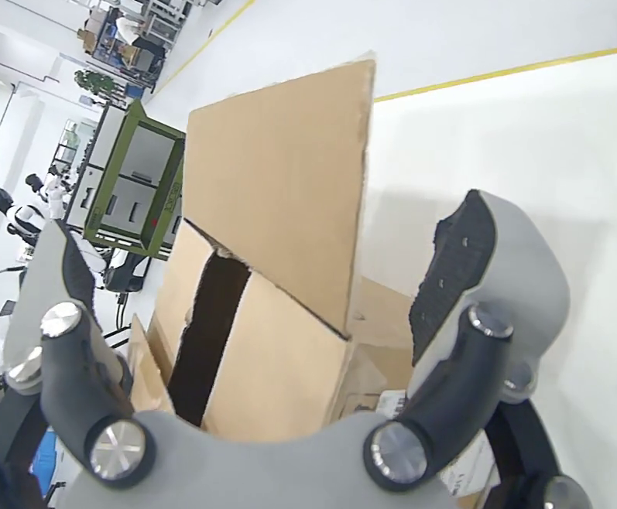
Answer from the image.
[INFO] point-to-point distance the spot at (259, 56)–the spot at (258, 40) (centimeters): 22.2
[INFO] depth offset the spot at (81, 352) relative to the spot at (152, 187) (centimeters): -175.1
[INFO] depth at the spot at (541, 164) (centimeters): 26.4
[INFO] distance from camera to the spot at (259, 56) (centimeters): 250.4
